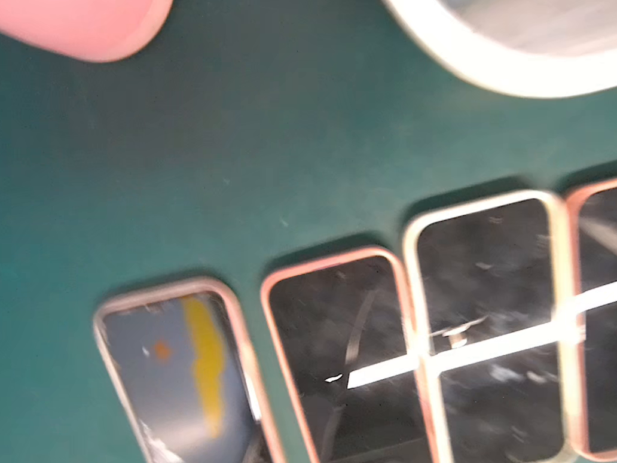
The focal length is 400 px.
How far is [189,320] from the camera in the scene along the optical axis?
227 millimetres

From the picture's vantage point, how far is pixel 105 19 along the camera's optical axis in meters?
0.155

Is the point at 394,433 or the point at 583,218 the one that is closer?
the point at 583,218

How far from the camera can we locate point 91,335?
0.789 feet

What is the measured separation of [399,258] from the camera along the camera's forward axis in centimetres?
20.7

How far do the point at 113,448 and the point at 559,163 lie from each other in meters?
0.301

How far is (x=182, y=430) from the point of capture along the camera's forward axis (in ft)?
0.798

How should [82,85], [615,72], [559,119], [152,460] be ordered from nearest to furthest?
[615,72] < [559,119] < [82,85] < [152,460]

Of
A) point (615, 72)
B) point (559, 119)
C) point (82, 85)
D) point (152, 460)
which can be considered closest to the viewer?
point (615, 72)

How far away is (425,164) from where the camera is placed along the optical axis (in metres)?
0.199

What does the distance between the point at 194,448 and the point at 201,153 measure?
0.544ft

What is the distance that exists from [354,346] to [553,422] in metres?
0.124

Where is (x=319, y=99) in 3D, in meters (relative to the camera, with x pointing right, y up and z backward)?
(0.006, 0.057, -0.200)

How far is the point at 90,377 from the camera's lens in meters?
0.246

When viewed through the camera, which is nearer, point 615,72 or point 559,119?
point 615,72

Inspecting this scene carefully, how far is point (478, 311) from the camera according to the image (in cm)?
20.2

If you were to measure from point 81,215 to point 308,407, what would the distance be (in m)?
0.156

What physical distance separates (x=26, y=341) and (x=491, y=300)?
26.5 centimetres

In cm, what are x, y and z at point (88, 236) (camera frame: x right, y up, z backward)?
(-11.6, -0.4, -22.9)

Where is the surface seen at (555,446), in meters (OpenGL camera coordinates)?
(0.146, -0.118, -0.211)

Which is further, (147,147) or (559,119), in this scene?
(147,147)

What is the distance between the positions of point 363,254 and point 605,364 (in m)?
0.146

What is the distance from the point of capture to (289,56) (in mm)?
199
